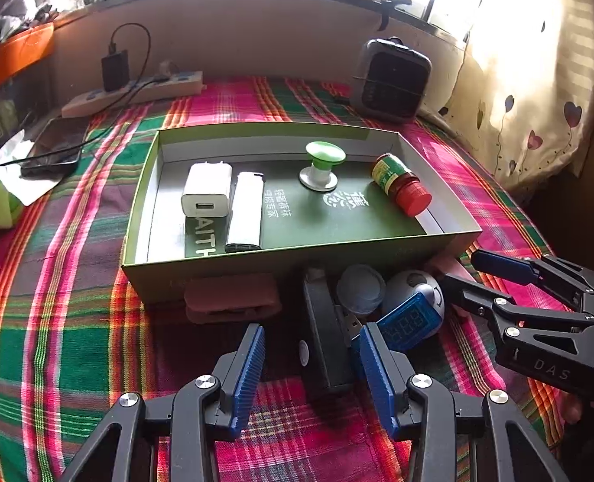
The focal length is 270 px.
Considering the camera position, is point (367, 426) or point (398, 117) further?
point (398, 117)

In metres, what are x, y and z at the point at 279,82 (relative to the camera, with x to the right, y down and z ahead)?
(-0.037, -0.308, 0.451)

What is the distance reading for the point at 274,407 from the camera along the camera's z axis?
10.9 centimetres

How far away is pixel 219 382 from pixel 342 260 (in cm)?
9.5

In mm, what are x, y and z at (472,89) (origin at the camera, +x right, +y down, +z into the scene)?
(408, -376, 461)

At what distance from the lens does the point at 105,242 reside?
0.155 meters

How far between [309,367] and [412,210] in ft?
0.515

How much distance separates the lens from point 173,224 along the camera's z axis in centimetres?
17.2

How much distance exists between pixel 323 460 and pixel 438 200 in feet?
0.732

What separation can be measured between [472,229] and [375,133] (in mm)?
140

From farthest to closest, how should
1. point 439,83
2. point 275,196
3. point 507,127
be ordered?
1. point 439,83
2. point 507,127
3. point 275,196

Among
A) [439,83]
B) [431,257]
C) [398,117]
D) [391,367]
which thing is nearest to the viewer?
[391,367]

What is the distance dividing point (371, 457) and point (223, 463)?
7.1cm

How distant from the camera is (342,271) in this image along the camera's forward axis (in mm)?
153

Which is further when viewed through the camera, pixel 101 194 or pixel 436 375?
pixel 101 194

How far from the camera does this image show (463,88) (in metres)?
0.466

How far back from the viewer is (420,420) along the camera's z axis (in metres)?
0.057

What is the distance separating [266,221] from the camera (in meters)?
0.187

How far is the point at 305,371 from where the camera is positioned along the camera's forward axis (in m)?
0.114

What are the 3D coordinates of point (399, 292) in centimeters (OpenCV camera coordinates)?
(6.0, 3.0, 14.7)

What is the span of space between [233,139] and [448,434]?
245 millimetres

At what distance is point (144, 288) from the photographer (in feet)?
0.393

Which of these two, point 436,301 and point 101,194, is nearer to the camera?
point 436,301
